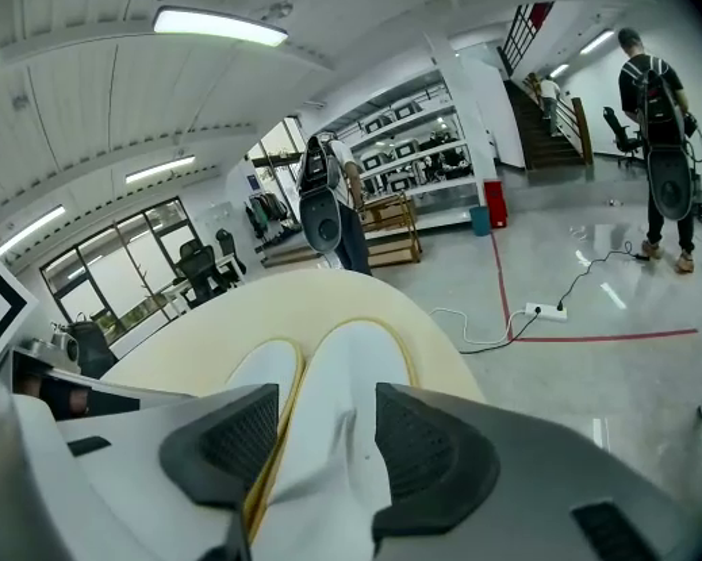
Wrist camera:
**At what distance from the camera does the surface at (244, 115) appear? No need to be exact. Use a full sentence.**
By my estimate, the surface at (244, 115) is 2.7 m from the camera.

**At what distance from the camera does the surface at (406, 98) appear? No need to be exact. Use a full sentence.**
By my estimate, the surface at (406, 98) is 1.9 m from the camera.

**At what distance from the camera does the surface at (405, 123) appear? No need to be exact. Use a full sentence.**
By my estimate, the surface at (405, 123) is 2.0 m from the camera.

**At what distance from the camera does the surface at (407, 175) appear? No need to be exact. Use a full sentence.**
By my estimate, the surface at (407, 175) is 2.5 m from the camera.

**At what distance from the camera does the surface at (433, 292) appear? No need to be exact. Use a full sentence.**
By my estimate, the surface at (433, 292) is 1.5 m from the camera.

